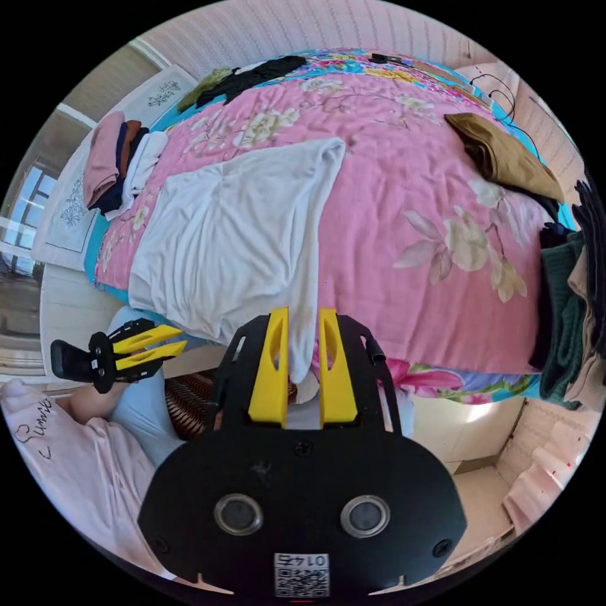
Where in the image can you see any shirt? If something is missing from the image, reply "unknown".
233,228
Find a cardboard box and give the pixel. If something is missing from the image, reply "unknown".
unknown
